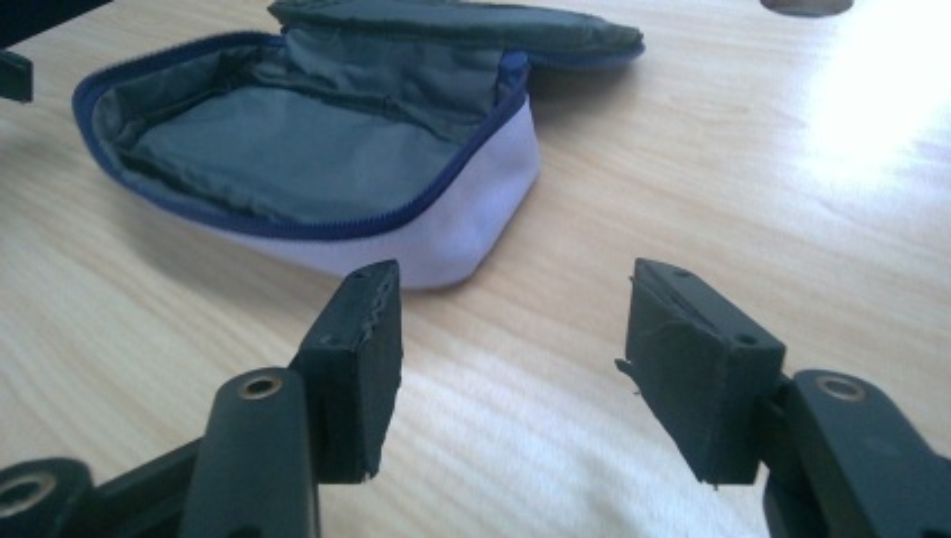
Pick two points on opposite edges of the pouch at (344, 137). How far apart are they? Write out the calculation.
Actual span ≈ 20.6 cm
Edge pixels: (77, 117), (536, 152)
Apparent span = √((536 - 77)² + (152 - 117)²) = 460 px
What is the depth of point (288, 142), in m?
0.25
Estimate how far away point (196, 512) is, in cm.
4.9
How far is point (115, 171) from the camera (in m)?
0.20
